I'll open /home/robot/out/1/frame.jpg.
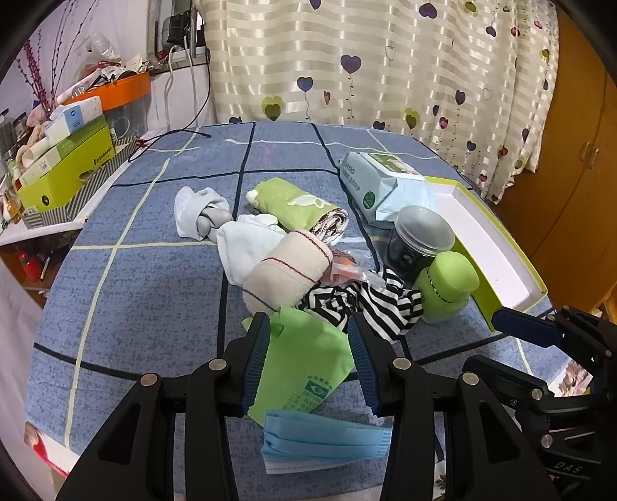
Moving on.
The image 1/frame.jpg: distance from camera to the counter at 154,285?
Approximately 212 mm
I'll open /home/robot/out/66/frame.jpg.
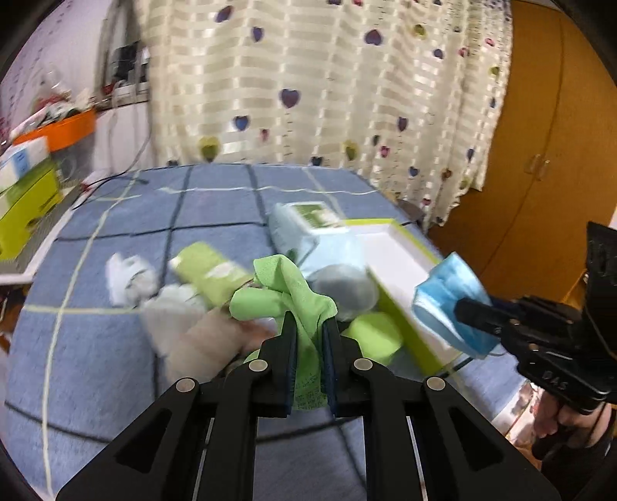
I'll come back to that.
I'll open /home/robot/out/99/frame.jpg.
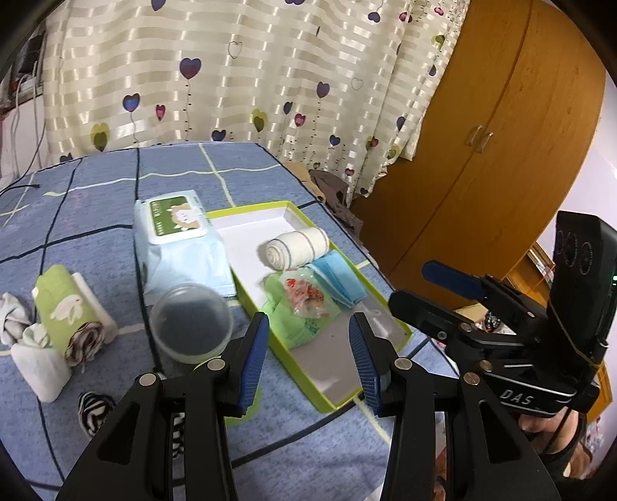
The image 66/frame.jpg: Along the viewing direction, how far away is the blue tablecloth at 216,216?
Approximately 397 mm
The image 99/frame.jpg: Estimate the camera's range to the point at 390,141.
Approximately 840 mm
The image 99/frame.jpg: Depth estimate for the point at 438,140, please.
Approximately 786 mm
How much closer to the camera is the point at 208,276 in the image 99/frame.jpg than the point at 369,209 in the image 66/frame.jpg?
315 mm
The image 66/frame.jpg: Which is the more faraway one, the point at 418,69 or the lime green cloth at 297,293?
The point at 418,69
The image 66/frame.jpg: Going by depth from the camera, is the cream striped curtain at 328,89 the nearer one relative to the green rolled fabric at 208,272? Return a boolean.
False
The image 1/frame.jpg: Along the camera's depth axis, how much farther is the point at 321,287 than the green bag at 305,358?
Approximately 43 mm
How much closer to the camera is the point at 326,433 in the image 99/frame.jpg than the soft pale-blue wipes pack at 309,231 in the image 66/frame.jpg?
106 mm
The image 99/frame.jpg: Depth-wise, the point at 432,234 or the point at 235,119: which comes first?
The point at 235,119
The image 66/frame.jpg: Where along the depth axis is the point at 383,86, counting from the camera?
Approximately 586 mm
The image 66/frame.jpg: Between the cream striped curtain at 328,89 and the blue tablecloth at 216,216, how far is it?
Approximately 512 mm
